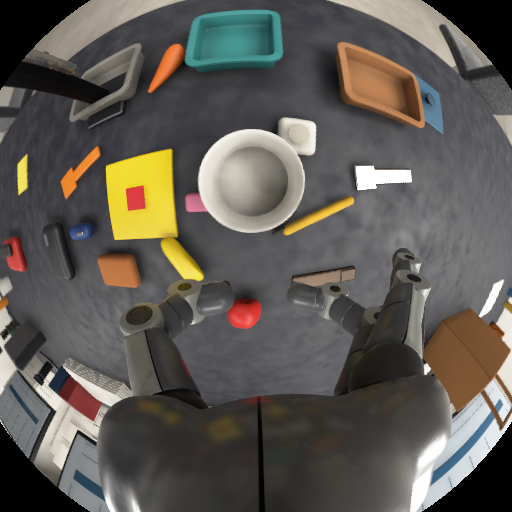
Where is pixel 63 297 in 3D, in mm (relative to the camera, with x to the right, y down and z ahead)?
(-573, 123, 320)

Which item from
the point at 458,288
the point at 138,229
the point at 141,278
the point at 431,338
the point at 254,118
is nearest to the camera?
the point at 254,118

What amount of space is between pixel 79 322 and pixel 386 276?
2.673ft

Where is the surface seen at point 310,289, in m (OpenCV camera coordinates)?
(0.040, 0.024, 0.128)

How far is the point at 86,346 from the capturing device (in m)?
0.41

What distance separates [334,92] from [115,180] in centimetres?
35.5

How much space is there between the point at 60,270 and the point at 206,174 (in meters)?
0.41

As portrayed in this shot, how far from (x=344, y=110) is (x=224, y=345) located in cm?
46.8

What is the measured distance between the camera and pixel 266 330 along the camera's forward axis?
0.33m

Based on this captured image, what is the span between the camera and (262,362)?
0.37 metres

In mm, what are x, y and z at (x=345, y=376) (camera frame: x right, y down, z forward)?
(40, 54, 63)

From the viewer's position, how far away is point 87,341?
390 mm

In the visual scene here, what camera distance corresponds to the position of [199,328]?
1.078ft

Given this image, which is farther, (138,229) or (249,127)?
(138,229)

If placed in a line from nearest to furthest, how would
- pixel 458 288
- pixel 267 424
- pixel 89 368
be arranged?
pixel 267 424, pixel 458 288, pixel 89 368

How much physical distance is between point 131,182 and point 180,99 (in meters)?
0.14

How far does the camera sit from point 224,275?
0.28m

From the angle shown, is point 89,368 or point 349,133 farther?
point 89,368

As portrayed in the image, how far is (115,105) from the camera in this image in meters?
0.16

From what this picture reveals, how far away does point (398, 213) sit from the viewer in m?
0.24

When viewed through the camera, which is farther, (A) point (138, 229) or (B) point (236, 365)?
(B) point (236, 365)

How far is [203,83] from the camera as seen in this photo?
0.17 m

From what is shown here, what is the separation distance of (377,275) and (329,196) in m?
0.18
